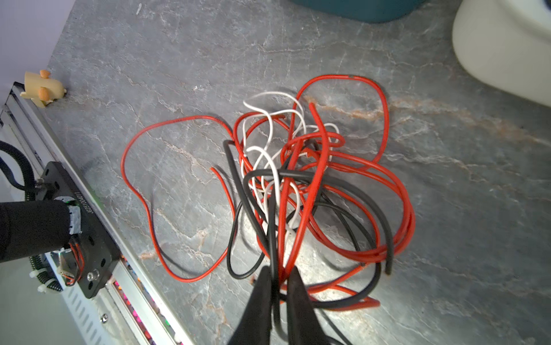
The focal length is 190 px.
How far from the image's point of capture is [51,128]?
31.8 centimetres

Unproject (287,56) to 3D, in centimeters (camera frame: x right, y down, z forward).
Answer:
(0.8, -9.8, 18.5)

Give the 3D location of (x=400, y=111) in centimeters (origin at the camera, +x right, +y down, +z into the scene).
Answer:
(9.4, -3.9, 14.9)

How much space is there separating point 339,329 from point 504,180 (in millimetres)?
152

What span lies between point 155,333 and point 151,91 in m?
0.266

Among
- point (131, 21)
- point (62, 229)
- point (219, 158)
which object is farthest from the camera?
point (131, 21)

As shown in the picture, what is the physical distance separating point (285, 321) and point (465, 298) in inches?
5.18

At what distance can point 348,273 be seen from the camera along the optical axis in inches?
5.93

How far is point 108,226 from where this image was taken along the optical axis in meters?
0.251

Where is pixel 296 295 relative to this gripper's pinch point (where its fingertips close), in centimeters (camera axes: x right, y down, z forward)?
(0.8, -0.5, -2.3)

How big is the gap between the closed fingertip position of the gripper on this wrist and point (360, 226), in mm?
82

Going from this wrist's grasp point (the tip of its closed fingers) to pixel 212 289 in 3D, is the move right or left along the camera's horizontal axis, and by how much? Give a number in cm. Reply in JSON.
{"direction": "left", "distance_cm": 6.5}

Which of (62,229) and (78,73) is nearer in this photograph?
(62,229)

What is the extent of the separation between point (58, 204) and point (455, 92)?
16.80 inches

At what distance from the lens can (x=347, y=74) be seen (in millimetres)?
164

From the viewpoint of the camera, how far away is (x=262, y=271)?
0.086 m

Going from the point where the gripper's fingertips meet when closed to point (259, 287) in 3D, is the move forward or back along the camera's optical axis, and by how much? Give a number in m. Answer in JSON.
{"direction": "back", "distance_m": 0.019}

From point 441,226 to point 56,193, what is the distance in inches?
17.99

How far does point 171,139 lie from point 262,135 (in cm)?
11.7

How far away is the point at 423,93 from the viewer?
5.71 inches

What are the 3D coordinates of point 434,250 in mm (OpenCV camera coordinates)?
(110, 56, 135)

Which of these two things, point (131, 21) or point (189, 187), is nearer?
point (189, 187)

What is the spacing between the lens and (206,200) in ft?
0.668

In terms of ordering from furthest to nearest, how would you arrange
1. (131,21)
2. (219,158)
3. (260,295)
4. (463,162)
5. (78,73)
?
(78,73) → (131,21) → (219,158) → (463,162) → (260,295)

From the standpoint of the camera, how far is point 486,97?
132 mm

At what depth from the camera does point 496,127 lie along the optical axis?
12.9 centimetres

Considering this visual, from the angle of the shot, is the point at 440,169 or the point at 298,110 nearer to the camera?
the point at 440,169
